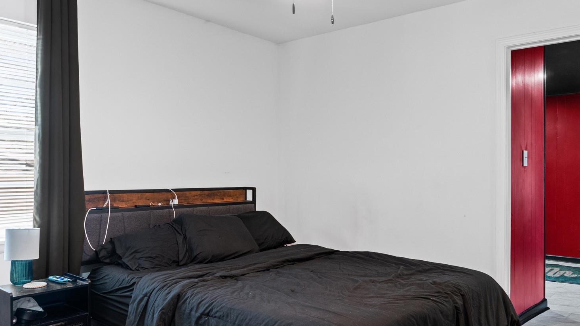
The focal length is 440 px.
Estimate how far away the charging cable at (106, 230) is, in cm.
279.3
